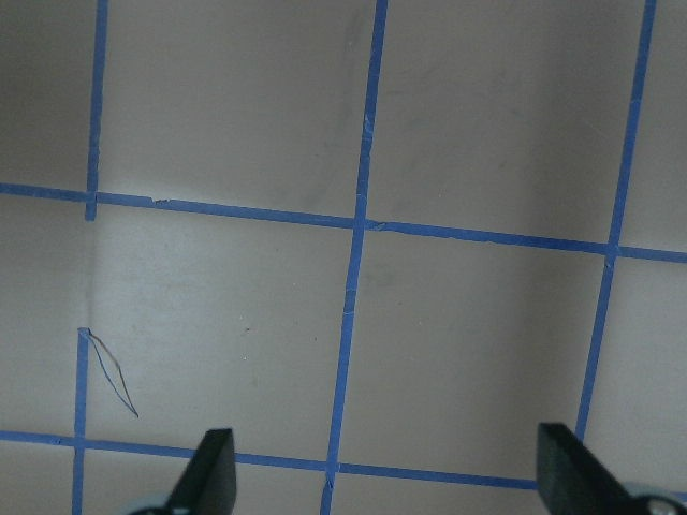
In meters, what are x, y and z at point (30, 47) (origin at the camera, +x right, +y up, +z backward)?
(-0.278, 0.185, -0.437)

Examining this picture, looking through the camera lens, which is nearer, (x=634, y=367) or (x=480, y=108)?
(x=480, y=108)

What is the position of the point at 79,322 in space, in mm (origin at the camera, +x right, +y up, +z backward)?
(-250, -61, -469)

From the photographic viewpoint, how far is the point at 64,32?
0.44m

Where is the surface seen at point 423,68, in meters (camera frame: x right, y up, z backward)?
(0.069, 0.168, -0.443)

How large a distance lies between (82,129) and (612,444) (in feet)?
1.92

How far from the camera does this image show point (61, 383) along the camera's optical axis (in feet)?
1.56

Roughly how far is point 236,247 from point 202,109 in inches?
4.98

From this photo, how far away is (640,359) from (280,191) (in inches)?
14.95

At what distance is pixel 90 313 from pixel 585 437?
492mm

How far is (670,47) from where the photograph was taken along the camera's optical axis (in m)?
0.44

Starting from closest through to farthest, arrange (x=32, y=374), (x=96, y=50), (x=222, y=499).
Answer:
(x=222, y=499)
(x=96, y=50)
(x=32, y=374)

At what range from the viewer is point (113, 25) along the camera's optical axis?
0.43m

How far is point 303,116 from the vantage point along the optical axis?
1.468ft

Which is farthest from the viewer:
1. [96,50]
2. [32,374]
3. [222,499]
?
[32,374]

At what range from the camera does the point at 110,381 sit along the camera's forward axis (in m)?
0.48

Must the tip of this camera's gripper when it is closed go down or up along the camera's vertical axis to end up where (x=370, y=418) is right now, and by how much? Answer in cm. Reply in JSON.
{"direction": "down", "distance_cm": 9.9}

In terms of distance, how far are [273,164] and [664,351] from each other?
1.358 ft

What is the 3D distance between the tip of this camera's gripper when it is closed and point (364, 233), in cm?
31.2

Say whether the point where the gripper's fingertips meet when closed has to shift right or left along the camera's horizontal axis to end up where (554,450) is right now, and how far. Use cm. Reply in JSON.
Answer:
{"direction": "right", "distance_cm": 4.4}

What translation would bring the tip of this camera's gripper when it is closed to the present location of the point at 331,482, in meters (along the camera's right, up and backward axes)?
(-0.026, -0.165, -0.333)

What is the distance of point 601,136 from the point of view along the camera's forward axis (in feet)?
1.49

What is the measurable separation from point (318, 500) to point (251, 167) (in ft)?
1.09

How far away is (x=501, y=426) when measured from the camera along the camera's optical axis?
488mm

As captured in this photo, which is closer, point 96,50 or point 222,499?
point 222,499

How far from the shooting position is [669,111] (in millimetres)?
450
